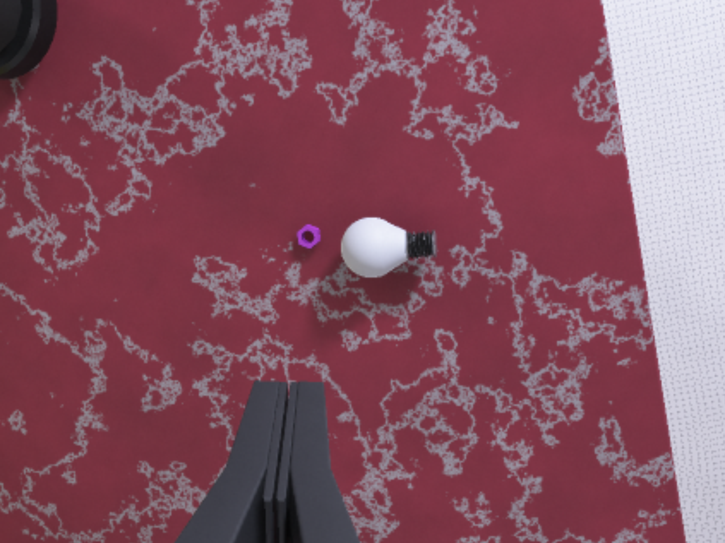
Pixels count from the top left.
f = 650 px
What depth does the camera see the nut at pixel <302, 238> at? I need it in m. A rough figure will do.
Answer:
0.41m
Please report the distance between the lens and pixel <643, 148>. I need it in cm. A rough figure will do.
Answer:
101cm
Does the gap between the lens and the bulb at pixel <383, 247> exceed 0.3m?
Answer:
yes
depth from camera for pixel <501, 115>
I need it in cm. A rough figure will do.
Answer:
38cm
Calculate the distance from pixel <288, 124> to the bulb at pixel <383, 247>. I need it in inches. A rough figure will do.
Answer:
4in
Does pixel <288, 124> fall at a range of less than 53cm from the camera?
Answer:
yes
